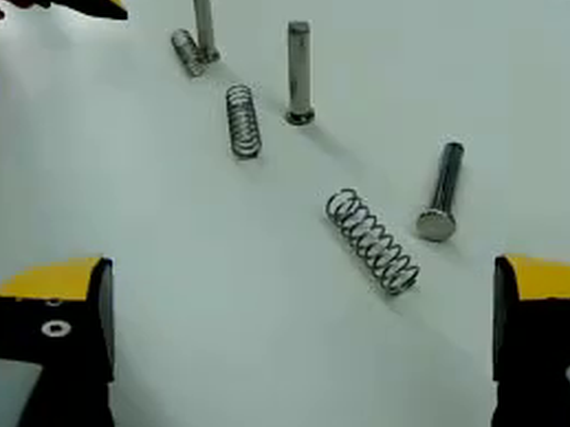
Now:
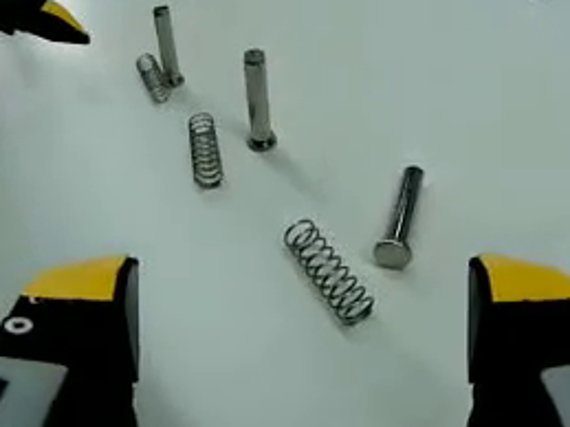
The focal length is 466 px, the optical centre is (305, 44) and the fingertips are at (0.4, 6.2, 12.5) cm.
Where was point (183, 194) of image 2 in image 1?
[220, 165]
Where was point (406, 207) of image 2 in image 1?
[446, 182]
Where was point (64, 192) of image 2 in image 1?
[96, 161]
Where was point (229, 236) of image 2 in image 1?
[267, 206]
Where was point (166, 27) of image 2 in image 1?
[204, 1]
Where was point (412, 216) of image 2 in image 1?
[454, 191]
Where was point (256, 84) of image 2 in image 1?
[299, 56]
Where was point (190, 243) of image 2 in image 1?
[225, 213]
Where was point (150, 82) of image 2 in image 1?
[185, 57]
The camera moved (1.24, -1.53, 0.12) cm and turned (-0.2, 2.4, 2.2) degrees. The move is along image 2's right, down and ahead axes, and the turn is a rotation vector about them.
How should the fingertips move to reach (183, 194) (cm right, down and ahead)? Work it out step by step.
Match in image 1: (220, 165)
Lens distortion: too large to triangulate
Depth ≈ 23.0 cm
Right of the camera ≈ -6.4 cm
Down from the camera ≈ 7.9 cm
Offset = (right, down, depth) - fingertips = (-6.4, 7.9, 23.0) - (0.4, 6.2, 12.5) = (-6.8, 1.7, 10.5) cm
Between the fingers? no
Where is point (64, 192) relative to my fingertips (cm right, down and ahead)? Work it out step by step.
Match in image 1: (96, 161)
Lens distortion: too large to triangulate
Depth ≈ 22.7 cm
Right of the camera ≈ -13.5 cm
Down from the camera ≈ 8.3 cm
Offset = (right, down, depth) - fingertips = (-13.5, 8.3, 22.7) - (0.4, 6.2, 12.5) = (-13.9, 2.1, 10.2) cm
Between the fingers? no
